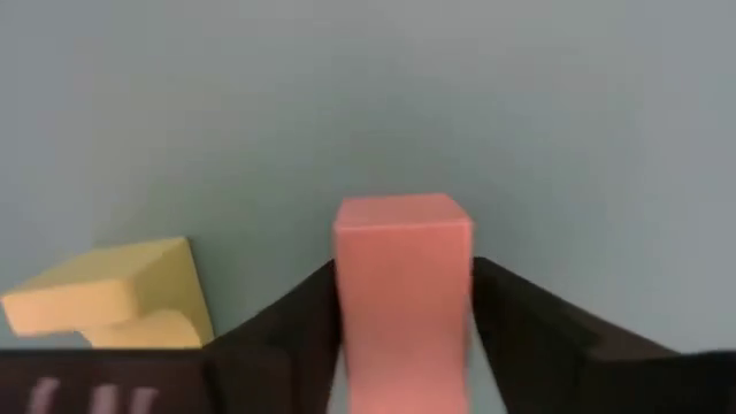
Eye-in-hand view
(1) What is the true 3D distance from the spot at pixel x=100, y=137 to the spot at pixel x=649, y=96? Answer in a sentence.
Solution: That's roughly 0.148 m.
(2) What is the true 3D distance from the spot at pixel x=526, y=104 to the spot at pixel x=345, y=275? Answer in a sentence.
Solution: That's roughly 0.066 m.
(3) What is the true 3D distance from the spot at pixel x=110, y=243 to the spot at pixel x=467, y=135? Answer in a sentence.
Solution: That's roughly 0.105 m.
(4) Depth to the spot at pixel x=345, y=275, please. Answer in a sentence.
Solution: That's 0.082 m.
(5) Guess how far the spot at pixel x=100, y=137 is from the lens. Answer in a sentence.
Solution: The spot at pixel x=100, y=137 sits about 0.098 m away.
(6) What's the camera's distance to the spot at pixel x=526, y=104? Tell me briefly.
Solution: 0.099 m.
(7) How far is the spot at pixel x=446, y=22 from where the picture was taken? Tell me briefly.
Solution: Around 0.094 m.
